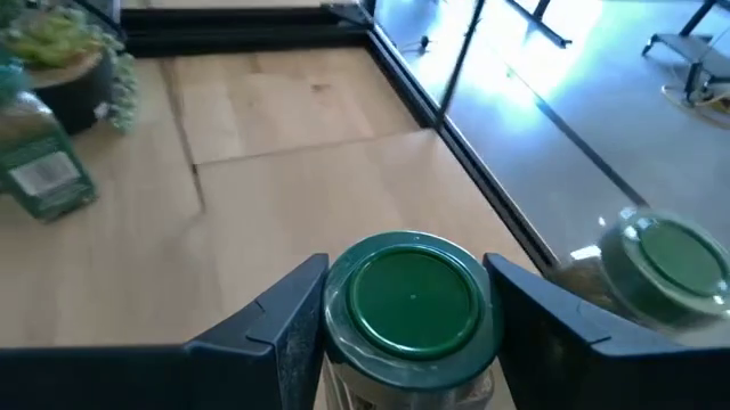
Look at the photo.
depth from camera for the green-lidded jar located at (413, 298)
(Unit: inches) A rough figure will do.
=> 3 inches
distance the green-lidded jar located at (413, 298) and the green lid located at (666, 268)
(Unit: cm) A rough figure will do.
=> 10 centimeters
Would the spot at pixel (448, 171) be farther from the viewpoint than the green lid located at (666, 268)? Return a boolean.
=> True
